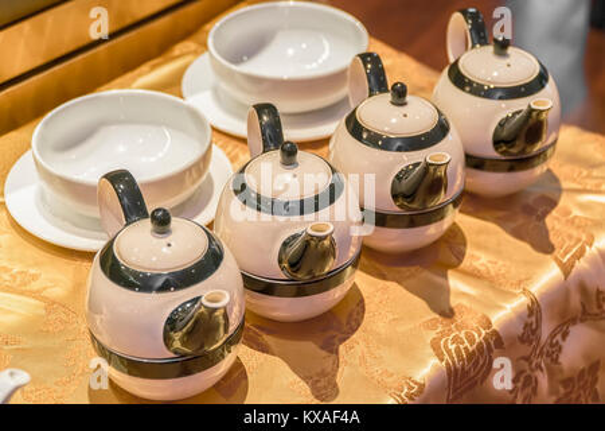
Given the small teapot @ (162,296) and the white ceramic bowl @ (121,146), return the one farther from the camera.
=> the white ceramic bowl
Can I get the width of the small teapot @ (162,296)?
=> 0.108 metres
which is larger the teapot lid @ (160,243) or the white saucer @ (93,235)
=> the white saucer
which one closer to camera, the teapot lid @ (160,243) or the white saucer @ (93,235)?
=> the teapot lid
